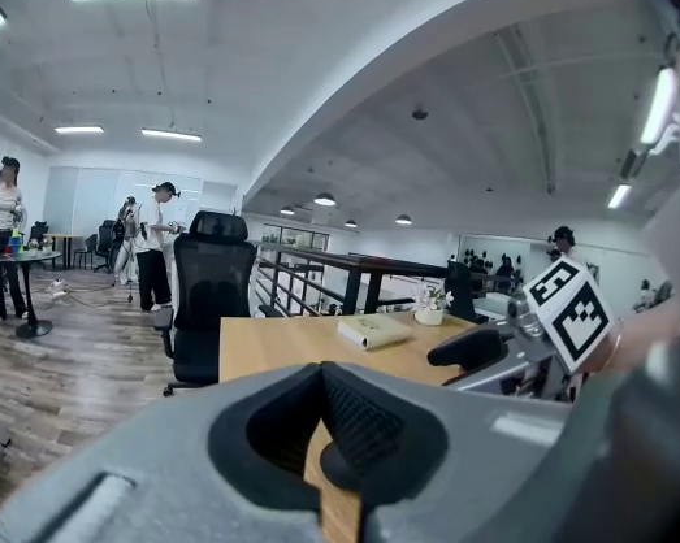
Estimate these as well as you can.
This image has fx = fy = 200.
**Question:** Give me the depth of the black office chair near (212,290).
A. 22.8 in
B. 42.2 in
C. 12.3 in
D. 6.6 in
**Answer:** B

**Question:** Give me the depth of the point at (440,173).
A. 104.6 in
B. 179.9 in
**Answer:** B

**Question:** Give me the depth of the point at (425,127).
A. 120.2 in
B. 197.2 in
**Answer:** A

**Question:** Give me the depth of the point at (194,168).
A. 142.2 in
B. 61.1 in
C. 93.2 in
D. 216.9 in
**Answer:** A

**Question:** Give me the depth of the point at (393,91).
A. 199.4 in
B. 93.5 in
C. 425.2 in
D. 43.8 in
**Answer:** B

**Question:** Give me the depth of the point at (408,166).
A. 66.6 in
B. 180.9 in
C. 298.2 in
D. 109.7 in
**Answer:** B

